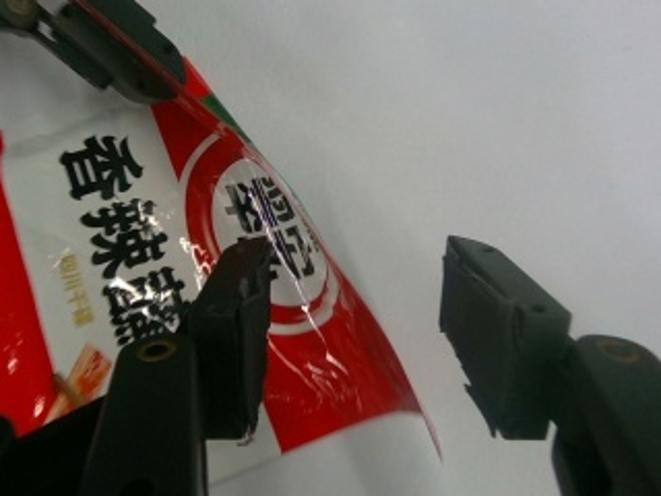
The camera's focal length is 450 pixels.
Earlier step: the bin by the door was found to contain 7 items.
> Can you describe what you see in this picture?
A shiny red and white packet with black Chinese characters lies against a plain white surface, with black gripper parts in the foreground and another dark mechanical piece at the top left.
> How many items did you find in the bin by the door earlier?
I found 7 items in the bin by the door.
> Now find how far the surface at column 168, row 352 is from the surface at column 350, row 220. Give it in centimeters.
11.0
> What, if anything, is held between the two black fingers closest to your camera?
Nothing visible between them
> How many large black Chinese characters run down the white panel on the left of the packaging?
Three
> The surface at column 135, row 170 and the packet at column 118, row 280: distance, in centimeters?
4.2
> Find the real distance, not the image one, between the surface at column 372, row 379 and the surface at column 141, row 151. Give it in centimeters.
12.0
